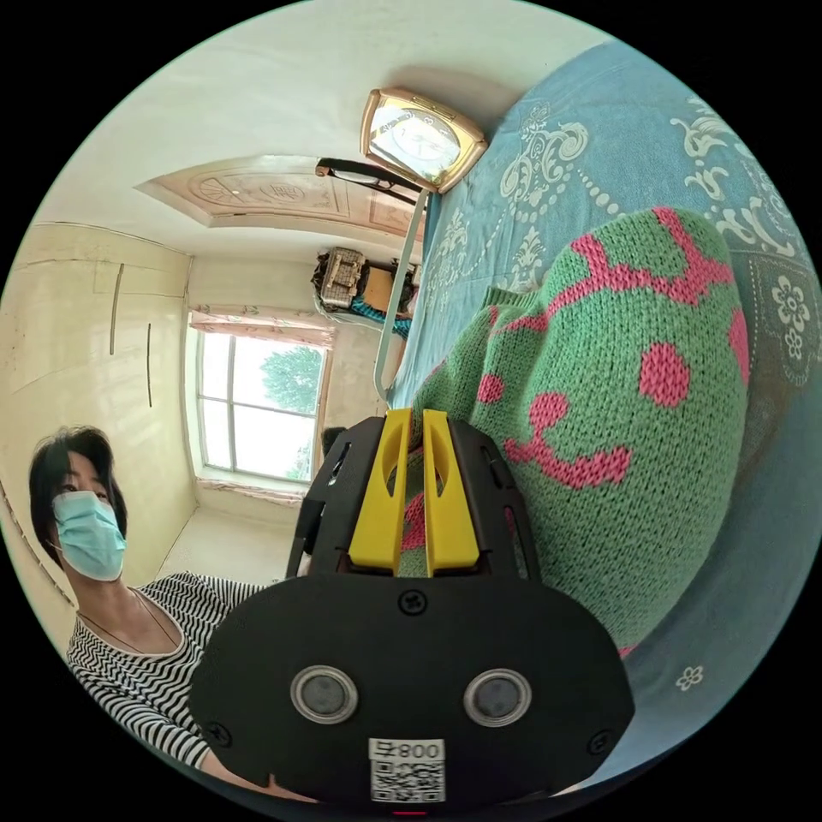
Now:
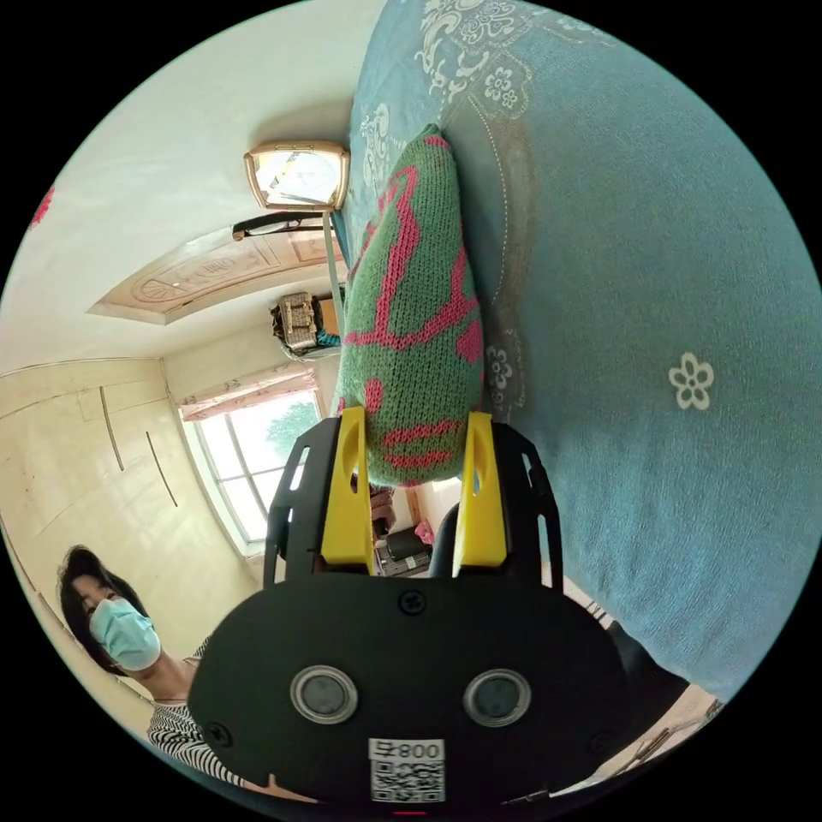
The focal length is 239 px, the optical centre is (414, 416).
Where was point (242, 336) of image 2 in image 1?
[279, 268]
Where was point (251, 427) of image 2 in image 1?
[250, 357]
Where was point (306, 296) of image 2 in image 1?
[360, 258]
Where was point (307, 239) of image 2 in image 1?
[389, 205]
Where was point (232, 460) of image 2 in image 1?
[221, 382]
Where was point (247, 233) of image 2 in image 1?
[331, 172]
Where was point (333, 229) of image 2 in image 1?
[426, 209]
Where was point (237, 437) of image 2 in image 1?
[234, 361]
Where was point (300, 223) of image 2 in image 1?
[391, 186]
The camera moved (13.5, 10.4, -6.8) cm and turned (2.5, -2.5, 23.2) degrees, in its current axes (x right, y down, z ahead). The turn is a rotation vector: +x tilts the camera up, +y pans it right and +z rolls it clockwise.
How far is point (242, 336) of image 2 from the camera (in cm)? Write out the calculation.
Same point in image 1: (279, 268)
Lens distortion: too large to triangulate
Depth by eye ≈ 286.0 cm
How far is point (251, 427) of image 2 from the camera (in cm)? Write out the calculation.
Same point in image 1: (250, 357)
Lens distortion: too large to triangulate
Depth by eye ≈ 342.8 cm
